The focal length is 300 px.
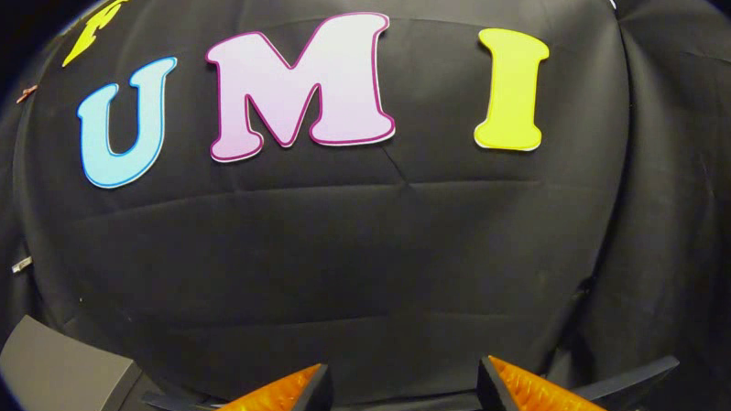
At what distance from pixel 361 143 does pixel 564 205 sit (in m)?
0.436

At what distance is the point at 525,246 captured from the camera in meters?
0.556

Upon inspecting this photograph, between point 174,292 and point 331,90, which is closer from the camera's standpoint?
point 331,90

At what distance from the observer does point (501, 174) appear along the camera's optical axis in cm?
52.1

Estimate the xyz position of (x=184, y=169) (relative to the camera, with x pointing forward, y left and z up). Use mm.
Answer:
(510, 356, 96)

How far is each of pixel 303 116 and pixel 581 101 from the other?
1.796ft

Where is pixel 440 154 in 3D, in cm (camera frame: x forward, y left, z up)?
(51.3, -12.8, 10.7)

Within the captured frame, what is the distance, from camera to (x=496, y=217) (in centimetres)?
54.2

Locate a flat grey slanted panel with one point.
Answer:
[57,383]

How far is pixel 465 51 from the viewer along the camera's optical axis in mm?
461

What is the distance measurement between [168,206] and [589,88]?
3.012 ft

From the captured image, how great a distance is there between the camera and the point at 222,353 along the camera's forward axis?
0.619m

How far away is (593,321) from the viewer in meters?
0.550

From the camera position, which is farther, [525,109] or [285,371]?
[285,371]

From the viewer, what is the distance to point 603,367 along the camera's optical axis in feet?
1.567

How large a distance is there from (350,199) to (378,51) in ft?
1.022

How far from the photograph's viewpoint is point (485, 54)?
1.511 feet
